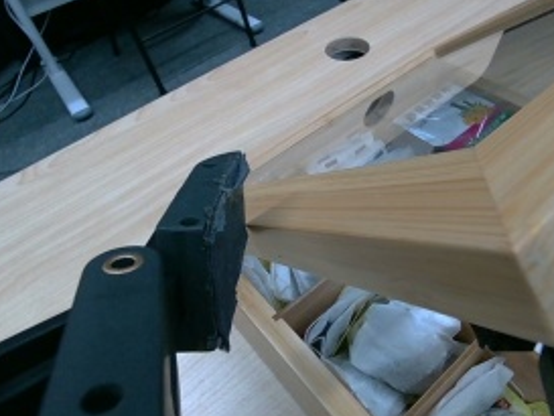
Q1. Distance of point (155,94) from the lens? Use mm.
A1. 1703

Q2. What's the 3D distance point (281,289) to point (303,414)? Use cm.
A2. 7

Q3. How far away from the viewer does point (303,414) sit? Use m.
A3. 0.25

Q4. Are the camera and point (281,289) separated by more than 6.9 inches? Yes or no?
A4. yes

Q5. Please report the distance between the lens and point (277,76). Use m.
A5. 0.47

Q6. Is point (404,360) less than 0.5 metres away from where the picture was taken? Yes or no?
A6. yes

